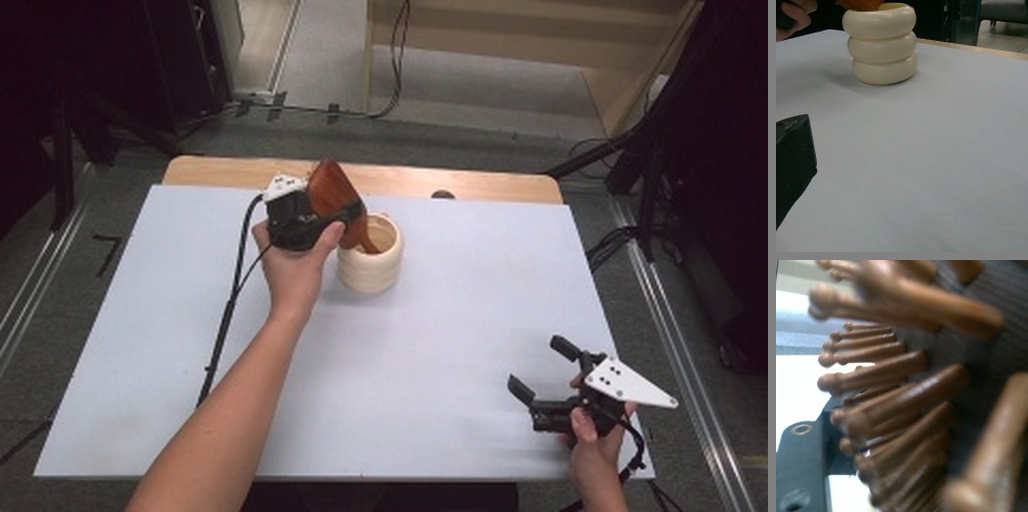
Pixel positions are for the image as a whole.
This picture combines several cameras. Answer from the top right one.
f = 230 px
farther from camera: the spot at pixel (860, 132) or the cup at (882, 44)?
The cup at (882, 44).
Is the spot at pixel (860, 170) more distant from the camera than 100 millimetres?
Yes.
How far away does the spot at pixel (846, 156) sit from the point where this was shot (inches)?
8.5 inches.
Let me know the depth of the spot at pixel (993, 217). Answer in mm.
151 millimetres.
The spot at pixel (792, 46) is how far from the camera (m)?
0.566 metres.
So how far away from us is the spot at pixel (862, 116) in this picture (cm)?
27.4 centimetres.
